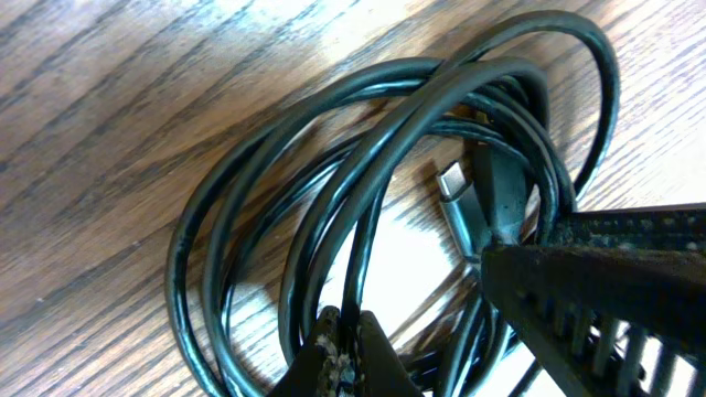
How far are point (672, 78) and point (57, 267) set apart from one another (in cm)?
19.6

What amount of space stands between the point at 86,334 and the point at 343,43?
9.6cm

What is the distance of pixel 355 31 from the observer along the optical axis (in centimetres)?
8.5

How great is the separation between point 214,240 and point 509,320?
0.076m

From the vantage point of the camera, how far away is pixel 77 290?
0.276 ft

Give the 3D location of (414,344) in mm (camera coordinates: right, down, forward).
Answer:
(21, 53, 129)

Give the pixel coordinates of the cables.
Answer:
[276,199]

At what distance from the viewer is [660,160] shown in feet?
0.461

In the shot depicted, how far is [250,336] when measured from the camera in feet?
0.343

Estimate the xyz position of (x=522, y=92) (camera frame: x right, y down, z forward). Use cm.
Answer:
(4.4, -2.8, 9.3)

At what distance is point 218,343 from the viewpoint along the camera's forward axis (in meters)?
0.094

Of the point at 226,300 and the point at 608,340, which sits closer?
the point at 608,340

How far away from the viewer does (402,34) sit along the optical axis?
0.089 meters

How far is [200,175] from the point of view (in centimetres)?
8.4

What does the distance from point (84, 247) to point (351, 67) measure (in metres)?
0.075

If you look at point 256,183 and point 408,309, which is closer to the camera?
point 256,183

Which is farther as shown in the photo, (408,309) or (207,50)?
(408,309)

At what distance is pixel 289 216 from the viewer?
0.313 feet
